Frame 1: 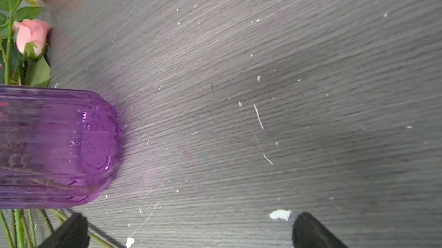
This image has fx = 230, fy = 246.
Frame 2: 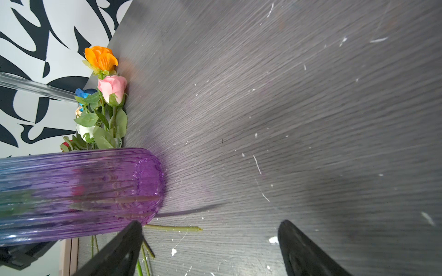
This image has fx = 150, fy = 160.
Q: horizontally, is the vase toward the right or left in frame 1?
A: left
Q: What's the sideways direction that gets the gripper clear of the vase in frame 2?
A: right
